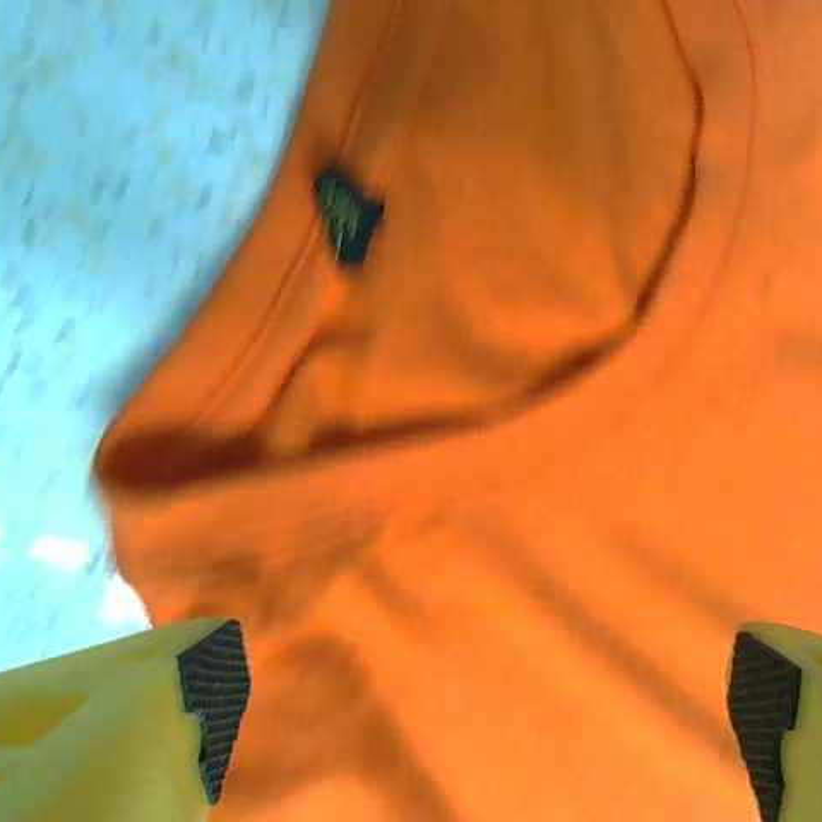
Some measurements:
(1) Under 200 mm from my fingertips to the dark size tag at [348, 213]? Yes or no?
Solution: yes
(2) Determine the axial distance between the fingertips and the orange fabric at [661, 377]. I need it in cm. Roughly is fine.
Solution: It's 10 cm.
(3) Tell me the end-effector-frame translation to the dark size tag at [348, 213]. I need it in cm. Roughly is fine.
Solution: It's 3 cm left, 5 cm up and 8 cm forward in the gripper's frame.
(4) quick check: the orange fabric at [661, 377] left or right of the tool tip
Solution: For the orange fabric at [661, 377], it's right.
